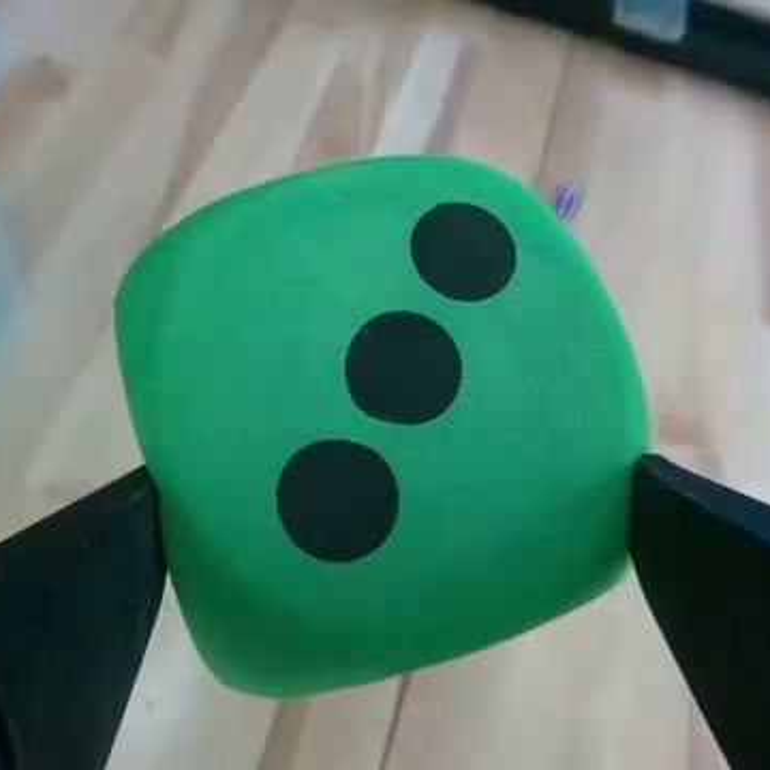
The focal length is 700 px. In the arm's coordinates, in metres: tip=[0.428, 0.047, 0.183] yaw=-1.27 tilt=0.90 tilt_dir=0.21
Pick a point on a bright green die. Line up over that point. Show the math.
Bright green die: pixel (383, 418)
Where the gripper would land: (414, 499)
Offset right in the picture: about -0.006 m
Offset up in the picture: about 0.007 m
Picture right, in the arm's axes = (cos(yaw), sin(yaw)) = (cos(-1.27), sin(-1.27)) = (0.296, -0.955)
Picture up, in the arm's axes = (-sin(yaw), cos(yaw)) = (0.955, 0.296)
Move = offset right * picture right + offset up * picture up = -0.006 * (0.296, -0.955) + 0.007 * (0.955, 0.296) = (0.005, 0.008) m
New position = tip + move = (0.428, 0.047) + (0.005, 0.008) = (0.433, 0.055) m
Distance to move = sqrt(0.005^2 + 0.008^2) = 0.009 m
Already lined up (within 0.02 m)? 0.009 < 0.02, so yes
